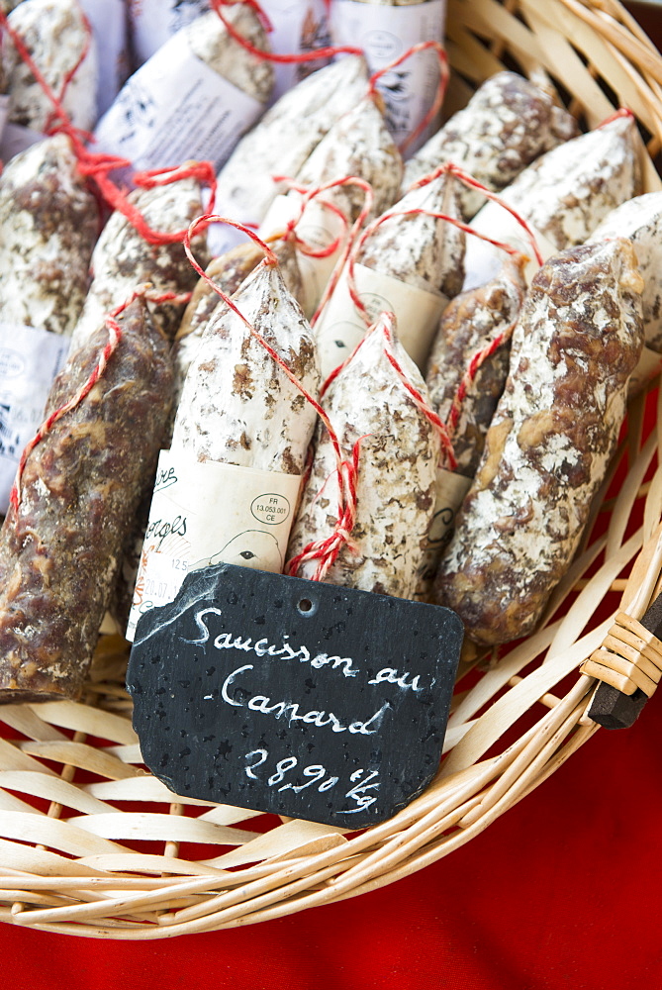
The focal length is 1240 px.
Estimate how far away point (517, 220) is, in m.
0.51
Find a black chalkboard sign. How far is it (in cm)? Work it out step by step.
Pixel: (293, 695)
Endpoints: (127, 677), (447, 713)
Size in the image = sqrt((447 - 127)**2 + (713 - 677)**2) = 322 px
Real size ~ 11.2 cm
Depth = focal length * real size / size in the image = 1240 * 11.2 / 322 = 43.1 cm
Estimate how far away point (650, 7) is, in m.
0.62
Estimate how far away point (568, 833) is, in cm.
46.7
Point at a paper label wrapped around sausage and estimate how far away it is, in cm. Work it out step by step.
Pixel: (210, 524)
Endpoints: (137, 579), (293, 474)
Size in the image = sqrt((293 - 137)**2 + (579 - 474)**2) = 188 px
Real size ~ 6.7 cm
Depth = focal length * real size / size in the image = 1240 * 6.7 / 188 = 44.2 cm
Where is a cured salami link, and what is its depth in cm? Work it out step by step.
Pixel: (545, 442)
Endpoints: (480, 641), (616, 240)
Size in the image = sqrt((616 - 480)**2 + (641 - 240)**2) = 423 px
Real size ~ 15.7 cm
Depth = focal length * real size / size in the image = 1240 * 15.7 / 423 = 46.0 cm
